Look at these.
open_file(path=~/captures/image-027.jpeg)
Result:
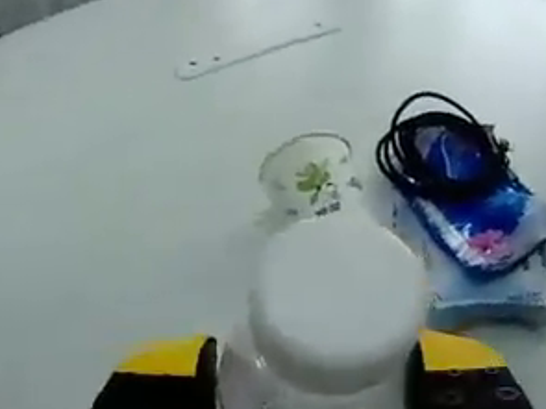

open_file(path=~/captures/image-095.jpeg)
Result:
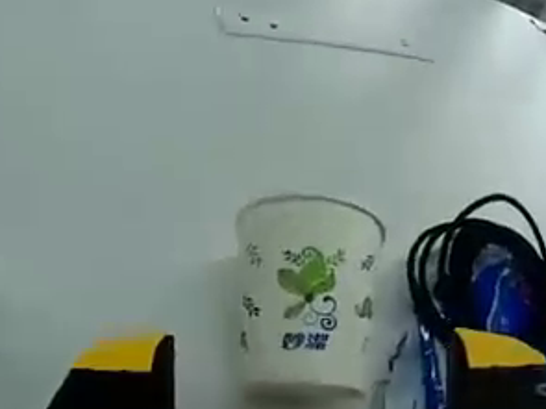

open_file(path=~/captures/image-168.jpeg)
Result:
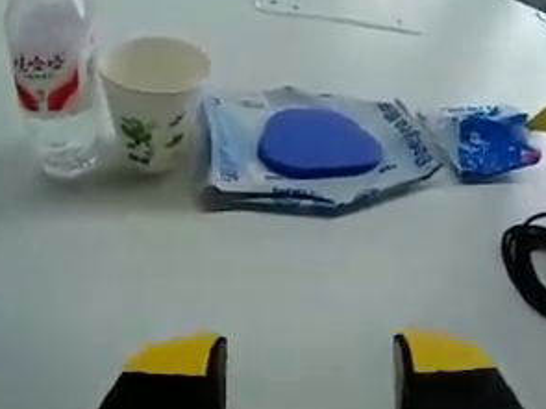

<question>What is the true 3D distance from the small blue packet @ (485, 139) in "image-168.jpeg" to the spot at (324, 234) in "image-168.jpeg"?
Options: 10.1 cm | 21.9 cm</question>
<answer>21.9 cm</answer>
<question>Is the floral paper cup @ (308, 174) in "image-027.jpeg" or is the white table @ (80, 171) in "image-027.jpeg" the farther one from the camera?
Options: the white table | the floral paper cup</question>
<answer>the white table</answer>
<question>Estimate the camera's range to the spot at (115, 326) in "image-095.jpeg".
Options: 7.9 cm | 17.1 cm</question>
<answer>17.1 cm</answer>
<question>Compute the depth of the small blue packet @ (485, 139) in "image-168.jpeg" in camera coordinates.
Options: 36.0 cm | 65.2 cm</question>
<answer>36.0 cm</answer>
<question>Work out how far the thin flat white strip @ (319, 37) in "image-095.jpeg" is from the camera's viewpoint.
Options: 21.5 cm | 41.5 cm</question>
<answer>41.5 cm</answer>
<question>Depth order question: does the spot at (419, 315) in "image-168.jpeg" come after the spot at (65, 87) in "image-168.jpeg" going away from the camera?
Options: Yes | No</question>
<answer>Yes</answer>
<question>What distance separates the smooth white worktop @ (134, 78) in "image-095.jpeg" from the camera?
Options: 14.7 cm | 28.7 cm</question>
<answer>28.7 cm</answer>
